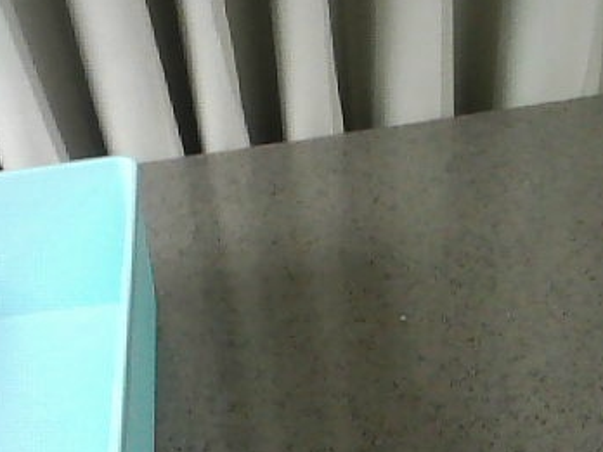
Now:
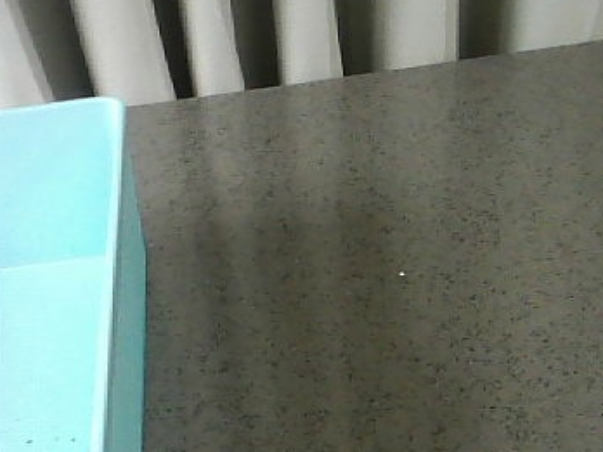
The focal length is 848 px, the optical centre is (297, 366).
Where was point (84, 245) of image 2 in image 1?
[97, 293]
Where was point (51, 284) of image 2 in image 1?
[65, 331]
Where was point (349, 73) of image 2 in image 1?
[349, 128]
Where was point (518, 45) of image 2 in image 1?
[512, 101]
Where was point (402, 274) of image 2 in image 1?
[403, 318]
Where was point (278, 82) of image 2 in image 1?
[281, 135]
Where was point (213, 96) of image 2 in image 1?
[221, 152]
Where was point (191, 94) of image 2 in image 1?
[199, 150]
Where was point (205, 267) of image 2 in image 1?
[213, 313]
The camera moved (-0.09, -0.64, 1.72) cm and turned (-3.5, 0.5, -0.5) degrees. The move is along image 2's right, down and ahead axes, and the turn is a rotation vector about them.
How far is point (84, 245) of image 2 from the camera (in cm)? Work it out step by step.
Match in image 1: (97, 293)
Lens distortion: small
Without the rotation = (97, 293) rotated by (3.5, -0.5, 0.5) degrees = (89, 238)
Disparity in y = 238 − 245 = -7 px, too small to triangulate
Estimated depth ≈ 52.8 cm
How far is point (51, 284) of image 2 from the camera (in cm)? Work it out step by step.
Match in image 1: (65, 331)
Lens distortion: small
Without the rotation = (65, 331) rotated by (3.5, -0.5, 0.5) degrees = (57, 277)
Disparity in y = 277 − 284 = -7 px, too small to triangulate
Estimated depth ≈ 51.4 cm
